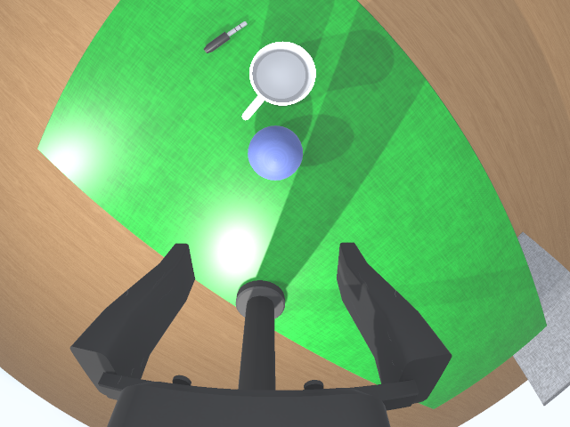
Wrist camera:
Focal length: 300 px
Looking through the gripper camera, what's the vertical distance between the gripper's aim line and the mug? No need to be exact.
Up by 10 centimetres.
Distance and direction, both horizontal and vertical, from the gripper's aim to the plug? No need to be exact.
Left by 7 centimetres, then up by 15 centimetres.
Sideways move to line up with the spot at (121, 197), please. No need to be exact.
Left by 26 centimetres.
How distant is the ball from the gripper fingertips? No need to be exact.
22 centimetres.
